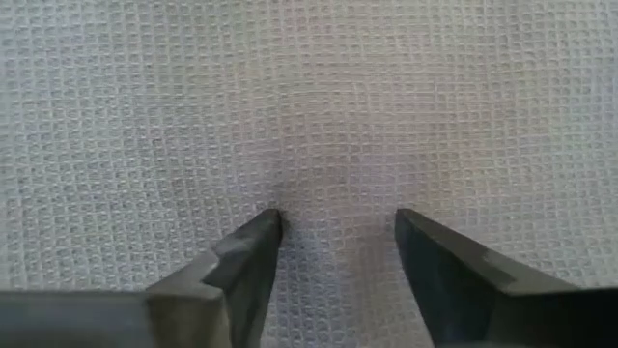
| sideways and up-down TCP shift to the gridded cloth located at 200,111 | 4.8 cm to the left, then 3.8 cm up |
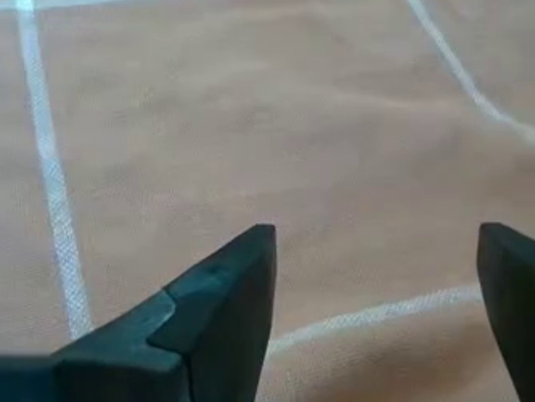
| sideways and up-down TCP shift to the gridded cloth located at 148,63 | 8.4 cm to the left, then 2.2 cm up |
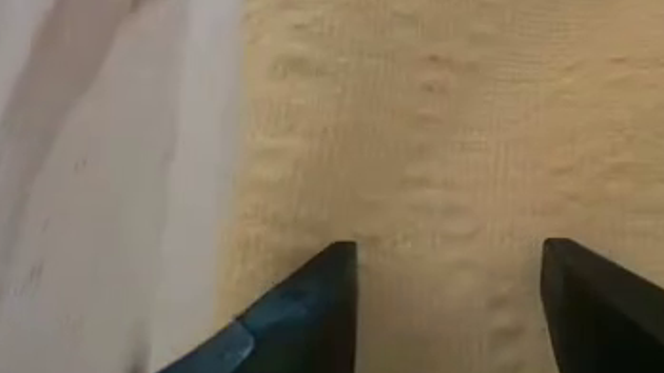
| sideways and up-down TCP shift to the tan cloth located at 626,39 | 4.2 cm to the right, then 3.5 cm up |
